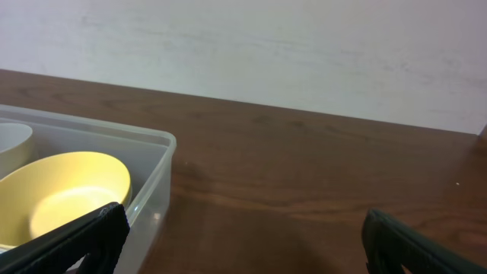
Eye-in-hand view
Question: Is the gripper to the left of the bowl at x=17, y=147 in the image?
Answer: No.

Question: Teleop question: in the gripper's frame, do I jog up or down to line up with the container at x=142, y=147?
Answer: Down.

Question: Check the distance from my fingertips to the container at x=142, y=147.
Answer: 21.4 centimetres.

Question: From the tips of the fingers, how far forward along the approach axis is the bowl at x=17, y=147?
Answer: 13.8 centimetres.

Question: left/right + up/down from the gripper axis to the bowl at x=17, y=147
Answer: 21.8 centimetres left / 3.8 centimetres down.

